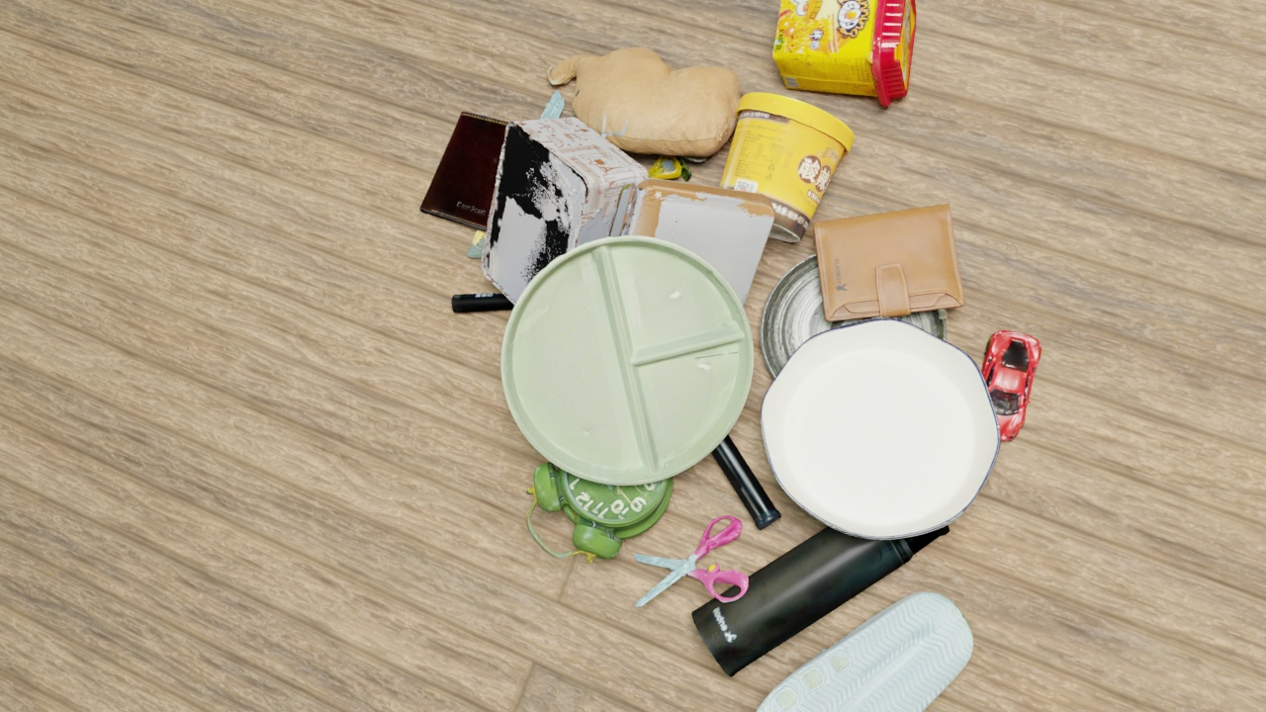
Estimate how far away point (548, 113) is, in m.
0.98
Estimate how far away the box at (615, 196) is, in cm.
86.4
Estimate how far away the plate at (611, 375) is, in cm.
82.4
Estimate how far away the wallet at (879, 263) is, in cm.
87.5
